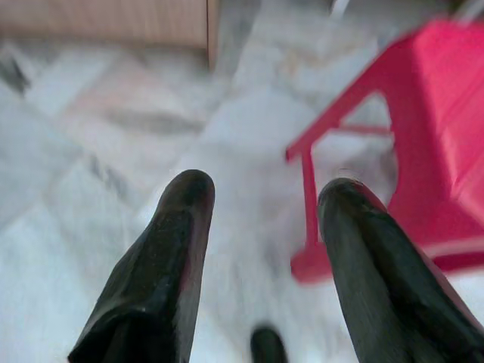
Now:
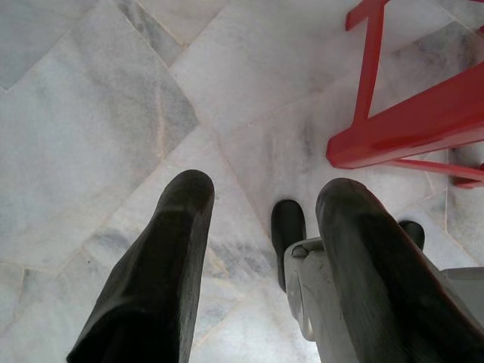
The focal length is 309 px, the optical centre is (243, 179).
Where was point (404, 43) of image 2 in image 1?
[335, 167]
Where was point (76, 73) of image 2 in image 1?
[44, 230]
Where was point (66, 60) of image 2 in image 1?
[35, 219]
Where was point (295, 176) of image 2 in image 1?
[265, 300]
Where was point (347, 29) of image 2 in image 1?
[287, 161]
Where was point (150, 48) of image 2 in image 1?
[116, 198]
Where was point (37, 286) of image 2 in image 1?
out of view
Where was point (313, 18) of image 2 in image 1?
[257, 157]
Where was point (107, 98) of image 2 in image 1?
[75, 250]
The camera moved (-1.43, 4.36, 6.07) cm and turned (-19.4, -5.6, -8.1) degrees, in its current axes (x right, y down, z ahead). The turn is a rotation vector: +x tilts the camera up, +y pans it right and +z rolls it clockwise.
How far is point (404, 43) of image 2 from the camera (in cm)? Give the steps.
Same point in image 1: (335, 167)
Lens distortion: small
With the camera's turn undone = (335, 167) rotated by (19.4, 5.6, 8.1) degrees = (386, 72)
Parallax in y = 72 − 43 = 29 px
Pixels from centre = 72 − 179 = -107 px
Depth = (focal length × move down − pixels from centre × move ahead) ÷ parallax = (309 × 4.36 − (-107) × 6.07) ÷ 29 = (1347.24 − (-649.49)) ÷ 29 = 1996.73 ÷ 29 = 68.9 cm
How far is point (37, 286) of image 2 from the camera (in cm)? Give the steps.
Same point in image 1: out of view, so can't triangulate
Depth by eye ≈ 67.4 cm
